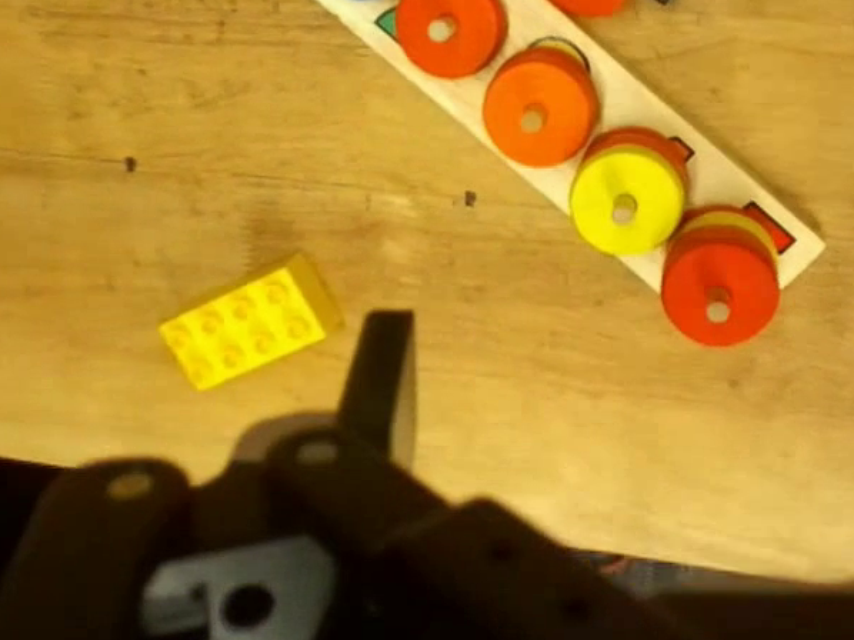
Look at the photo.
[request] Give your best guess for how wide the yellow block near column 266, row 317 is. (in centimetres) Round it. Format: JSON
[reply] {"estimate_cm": 3}
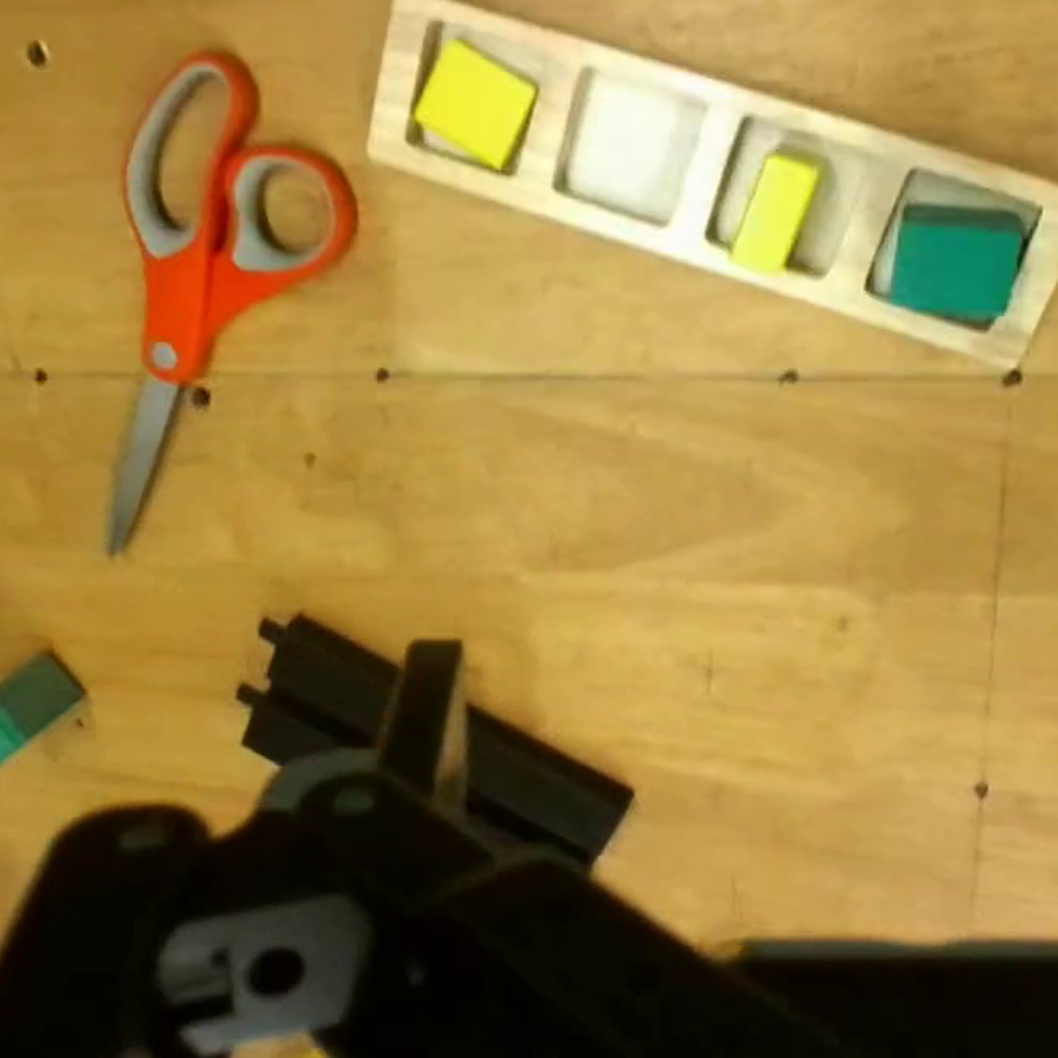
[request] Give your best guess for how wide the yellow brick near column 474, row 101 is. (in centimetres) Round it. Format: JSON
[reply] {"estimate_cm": 3}
